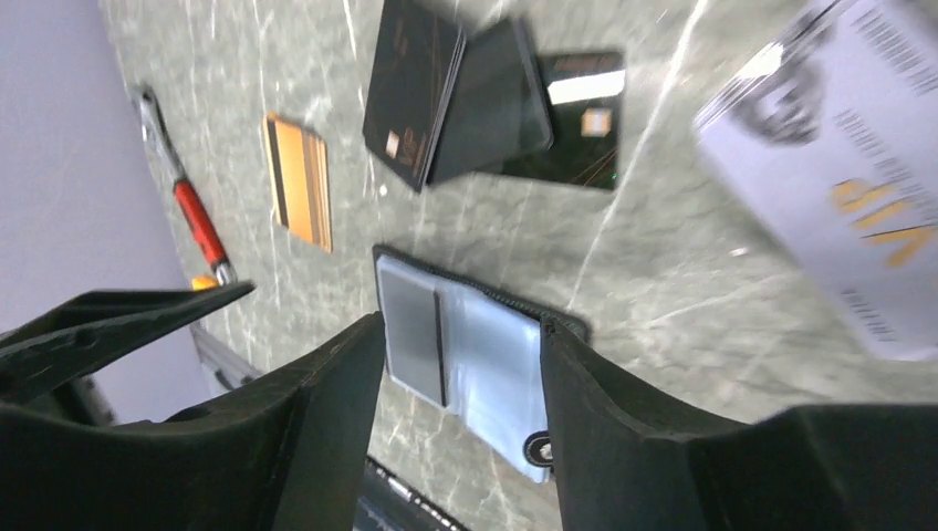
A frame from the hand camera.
**Question:** To drop the orange-gold card near (294,146) out of the shot soonest, which way should the camera pan, right or left?
**Answer:** right

**Question:** Which should a helper touch first if told to work through the objects from right to left in this photo, the black card near (497,124) or the orange-gold card near (294,146)?
**Answer:** the black card

**Question:** Suppose a cable pulls the orange-gold card near (294,146) and the black card near (497,124) toward the lens at the same speed. Does the orange-gold card near (294,146) arrive first?
**Answer:** no

